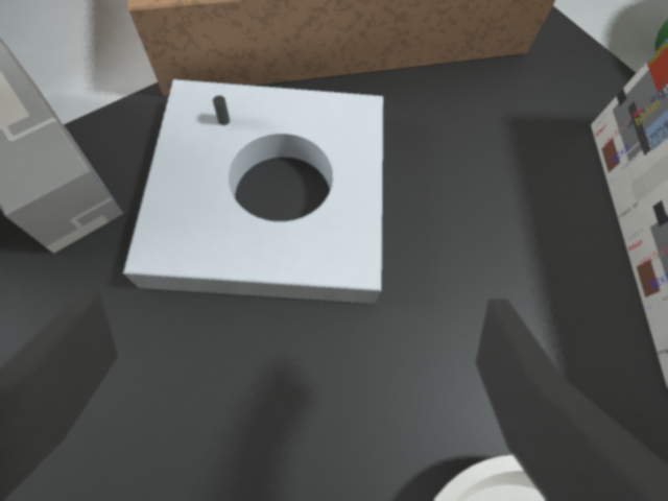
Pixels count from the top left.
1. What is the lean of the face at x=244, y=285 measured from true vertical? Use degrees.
1 deg
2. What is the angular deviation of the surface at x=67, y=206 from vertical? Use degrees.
0 deg
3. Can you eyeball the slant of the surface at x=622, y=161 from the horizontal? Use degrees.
90 deg
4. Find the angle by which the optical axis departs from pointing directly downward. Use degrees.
24 deg
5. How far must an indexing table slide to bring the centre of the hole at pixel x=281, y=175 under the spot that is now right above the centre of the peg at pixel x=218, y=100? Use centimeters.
3.7 centimetres
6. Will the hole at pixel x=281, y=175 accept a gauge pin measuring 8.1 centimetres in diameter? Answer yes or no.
no
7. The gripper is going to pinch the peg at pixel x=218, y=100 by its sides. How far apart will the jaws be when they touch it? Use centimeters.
0.5 centimetres
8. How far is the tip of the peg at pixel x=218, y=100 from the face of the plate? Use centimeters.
1.2 centimetres
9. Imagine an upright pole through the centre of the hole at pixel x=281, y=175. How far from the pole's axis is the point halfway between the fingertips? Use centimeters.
7.6 centimetres
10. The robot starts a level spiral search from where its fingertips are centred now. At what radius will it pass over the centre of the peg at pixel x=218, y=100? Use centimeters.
10.8 centimetres
